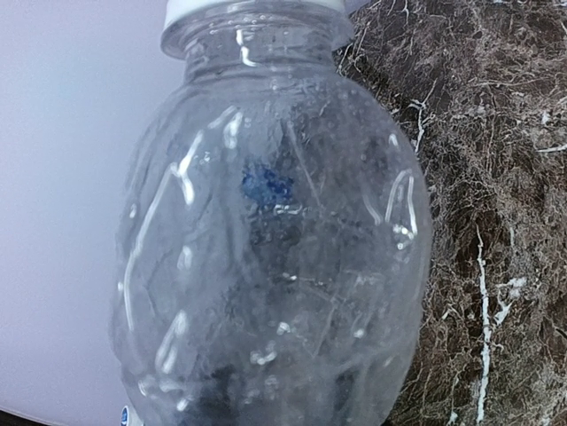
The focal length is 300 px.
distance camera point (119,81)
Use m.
0.521 m
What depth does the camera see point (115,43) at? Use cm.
51.0 cm
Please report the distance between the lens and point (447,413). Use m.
0.193 m
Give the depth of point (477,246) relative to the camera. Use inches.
9.3 in
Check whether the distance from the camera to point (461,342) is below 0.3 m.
Yep
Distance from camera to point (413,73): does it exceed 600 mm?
Nope
